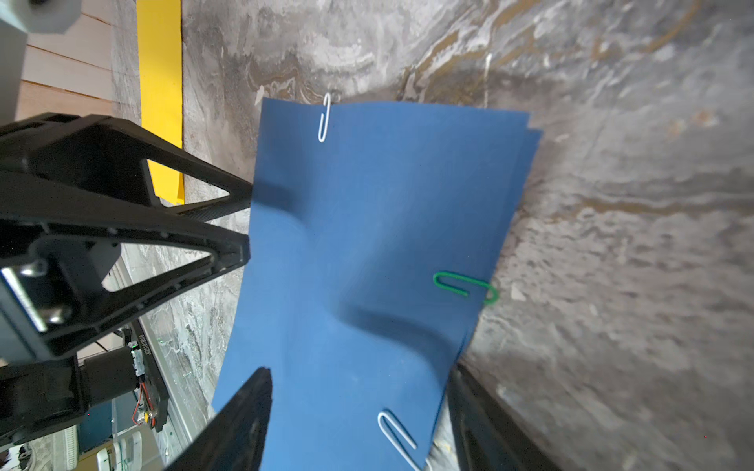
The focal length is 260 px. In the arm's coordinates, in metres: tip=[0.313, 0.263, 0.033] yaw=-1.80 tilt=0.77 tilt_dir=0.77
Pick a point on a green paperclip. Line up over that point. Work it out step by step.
Green paperclip: at (441, 273)
Going straight down, the gripper lands at: (392, 359)
Gap right in the image ≈ 0.020 m
Gap up in the image ≈ 0.038 m
Image right, in the arm's axes = (cos(yaw), sin(yaw)) = (cos(-1.80), sin(-1.80)) = (-0.227, -0.974)
Image up, in the arm's axes = (-sin(yaw), cos(yaw)) = (0.974, -0.227)
Move = gap right · image right + gap up · image up = 0.020 · (-0.227, -0.974) + 0.038 · (0.974, -0.227) = (0.032, -0.028) m
Target = tip + move = (0.313, 0.263) + (0.032, -0.028) = (0.345, 0.235) m
Distance to move = √(0.032² + (-0.028)²) = 0.043 m
Lined up already (within 0.02 m)? 0.043 ≥ 0.02, so no
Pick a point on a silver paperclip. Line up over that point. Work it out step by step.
Silver paperclip: at (326, 102)
Going straight down, the gripper lands at: (392, 359)
Gap right in the image ≈ -0.041 m
Gap up in the image ≈ 0.107 m
Image right, in the arm's axes = (cos(yaw), sin(yaw)) = (cos(-1.80), sin(-1.80)) = (-0.227, -0.974)
Image up, in the arm's axes = (-sin(yaw), cos(yaw)) = (0.974, -0.227)
Move = gap right · image right + gap up · image up = -0.041 · (-0.227, -0.974) + 0.107 · (0.974, -0.227) = (0.114, 0.016) m
Target = tip + move = (0.313, 0.263) + (0.114, 0.016) = (0.427, 0.279) m
Distance to move = √(0.114² + 0.016²) = 0.115 m
Lined up already (within 0.02 m)? 0.115 ≥ 0.02, so no
